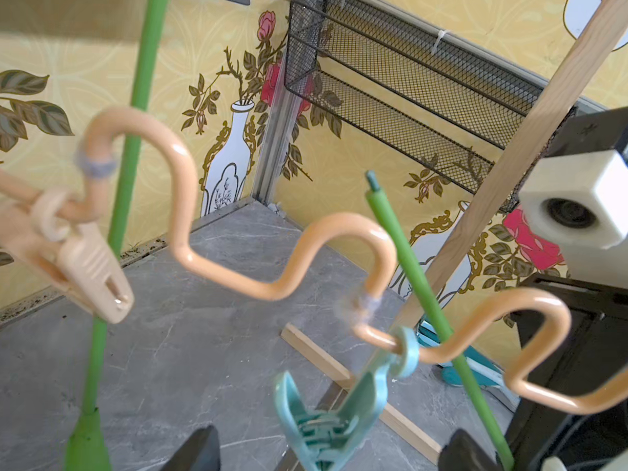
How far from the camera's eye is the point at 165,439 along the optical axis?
1.197ft

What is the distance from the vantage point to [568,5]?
1.598 feet

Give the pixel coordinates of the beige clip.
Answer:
(69, 258)

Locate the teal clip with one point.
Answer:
[328, 429]

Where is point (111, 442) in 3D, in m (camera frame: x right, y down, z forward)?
(-0.207, 0.199, 0.347)

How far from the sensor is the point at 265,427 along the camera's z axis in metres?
0.409

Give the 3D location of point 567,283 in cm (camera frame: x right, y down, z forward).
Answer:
(13.4, 2.4, 17.6)

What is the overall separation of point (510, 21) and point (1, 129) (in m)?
0.658

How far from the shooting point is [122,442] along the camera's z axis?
35.1cm

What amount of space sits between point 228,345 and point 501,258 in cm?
51.0

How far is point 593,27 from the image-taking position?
0.236 meters

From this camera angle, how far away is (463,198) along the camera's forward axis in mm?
635

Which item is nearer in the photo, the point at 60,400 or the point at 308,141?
the point at 60,400

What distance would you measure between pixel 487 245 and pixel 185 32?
592 mm

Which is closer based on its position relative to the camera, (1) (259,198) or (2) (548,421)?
(2) (548,421)

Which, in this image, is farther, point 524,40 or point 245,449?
point 524,40

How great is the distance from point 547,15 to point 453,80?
145 millimetres

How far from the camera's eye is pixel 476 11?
0.540m

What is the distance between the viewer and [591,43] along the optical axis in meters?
0.238
